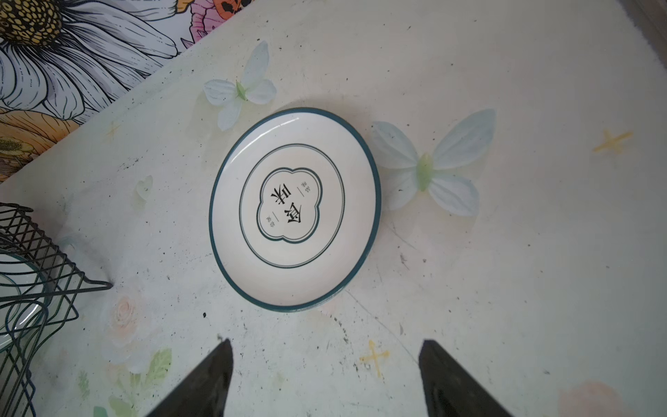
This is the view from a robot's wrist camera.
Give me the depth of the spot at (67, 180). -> about 40.3 centimeters
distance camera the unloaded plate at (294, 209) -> about 23.6 centimeters
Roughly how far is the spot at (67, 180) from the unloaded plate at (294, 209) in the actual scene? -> about 45.1 centimeters
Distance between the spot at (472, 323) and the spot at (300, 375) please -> about 15.4 centimeters
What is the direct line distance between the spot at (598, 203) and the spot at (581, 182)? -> about 1.7 centimeters
